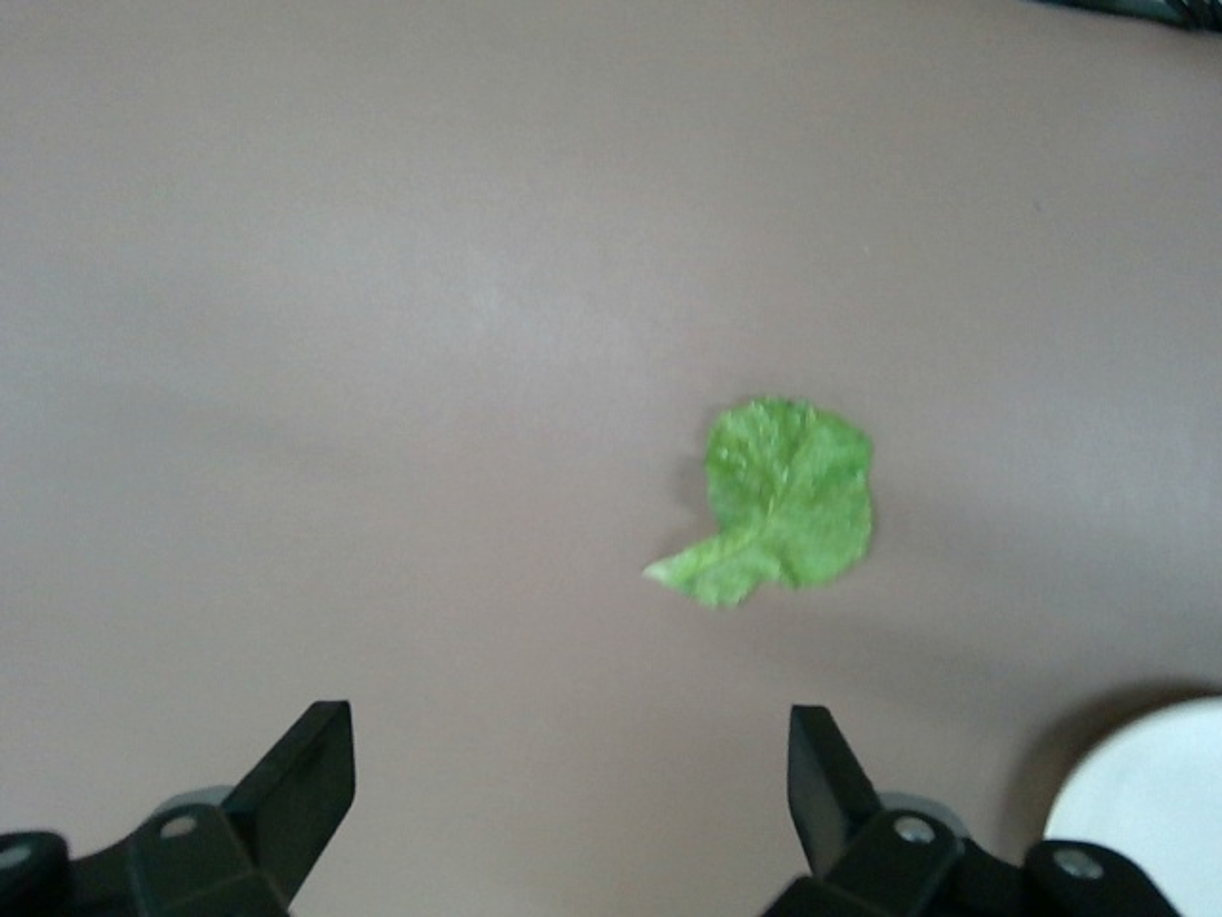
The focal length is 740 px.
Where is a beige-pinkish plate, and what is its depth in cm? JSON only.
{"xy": [1154, 801], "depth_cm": 47.2}
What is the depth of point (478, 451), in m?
0.53
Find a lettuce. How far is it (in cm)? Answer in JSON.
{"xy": [783, 499], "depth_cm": 49.4}
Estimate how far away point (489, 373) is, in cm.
52.2
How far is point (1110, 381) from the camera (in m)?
0.47
